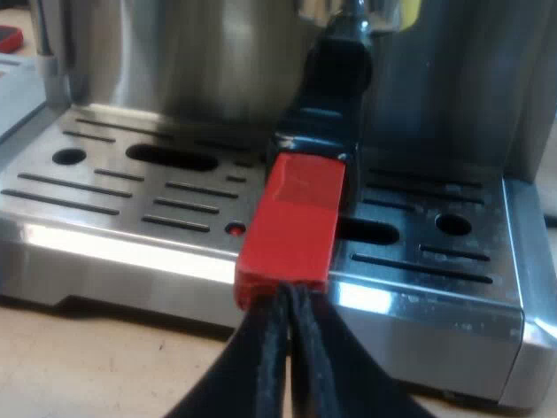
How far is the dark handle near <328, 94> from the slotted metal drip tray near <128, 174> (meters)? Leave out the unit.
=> 0.164
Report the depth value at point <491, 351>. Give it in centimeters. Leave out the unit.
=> 23.8
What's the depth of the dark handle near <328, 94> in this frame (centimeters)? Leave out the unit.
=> 18.3
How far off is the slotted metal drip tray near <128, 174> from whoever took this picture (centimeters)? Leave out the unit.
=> 31.0
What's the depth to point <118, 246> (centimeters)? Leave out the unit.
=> 26.8
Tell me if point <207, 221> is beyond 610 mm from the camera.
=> Nope
